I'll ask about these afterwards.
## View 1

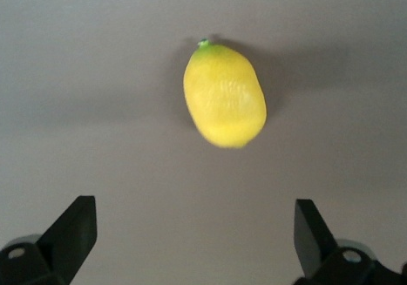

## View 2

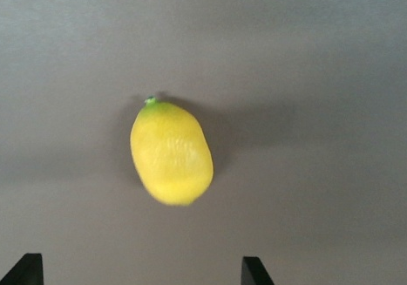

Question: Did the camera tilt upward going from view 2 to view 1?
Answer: no

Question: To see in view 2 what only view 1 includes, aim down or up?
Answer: down

